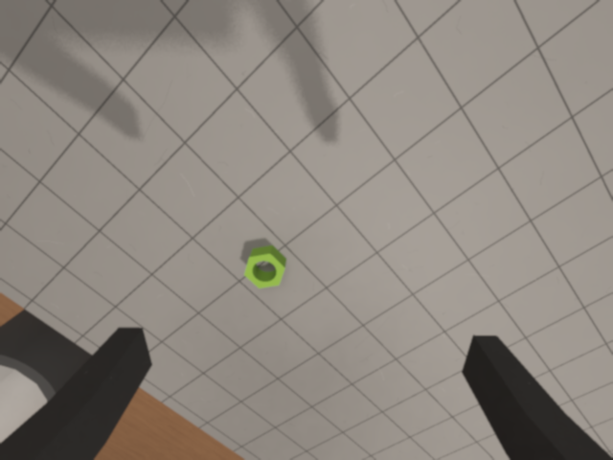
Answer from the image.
Which is nearer to the camera, would you say: the spot at (x=562, y=62) or the spot at (x=259, y=315)? spot at (x=562, y=62)
What depth does the camera see the spot at (x=364, y=157) at (mm)? Digits only. 191
Tell me the distance from the viewpoint to the nut located at (x=261, y=275). I need it in mm. Digits only. 220
the spot at (x=127, y=263) further from lens than the spot at (x=513, y=90) yes
Find the depth of the spot at (x=612, y=267). I need it in mm. Digits only. 219
Camera-to-spot at (x=262, y=404) range (mm)? Digits only. 284
Compute the norm of the vector from the nut located at (x=261, y=275) to the spot at (x=612, y=267). I need it in mm. Digits only. 254
